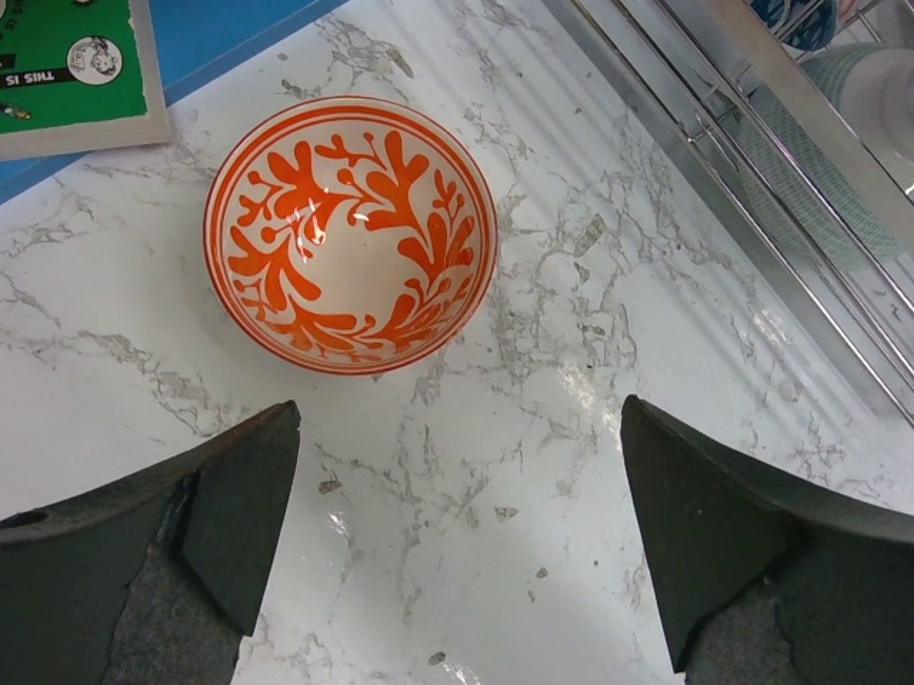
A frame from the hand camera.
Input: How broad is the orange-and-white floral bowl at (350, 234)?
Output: 114 millimeters
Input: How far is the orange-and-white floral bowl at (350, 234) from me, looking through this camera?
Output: 267 millimeters
